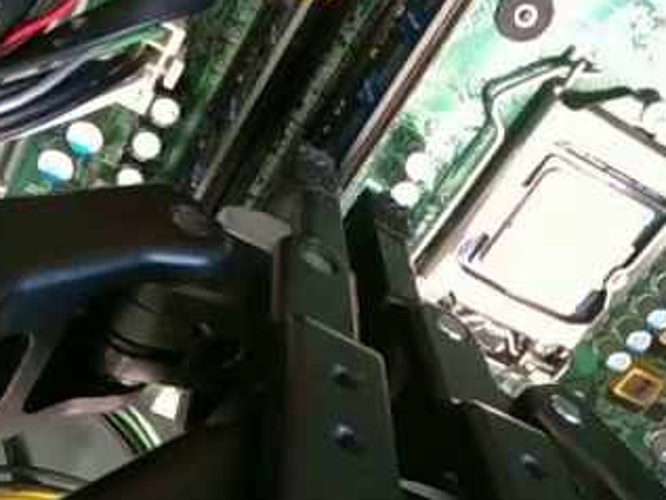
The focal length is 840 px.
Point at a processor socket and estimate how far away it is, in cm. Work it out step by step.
Position in the image: (574, 215)
Edges: (484, 313), (642, 131)
Size in the image = √((642 − 484)² + (313 − 131)²) = 241 px
Physical size ≈ 5.4 cm
Distance from the camera = focal length × physical size / size in the image = 840 × 5.4 / 241 = 18.8 cm
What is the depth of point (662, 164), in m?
0.183
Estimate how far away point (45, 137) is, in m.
0.184
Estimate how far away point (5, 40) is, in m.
0.120
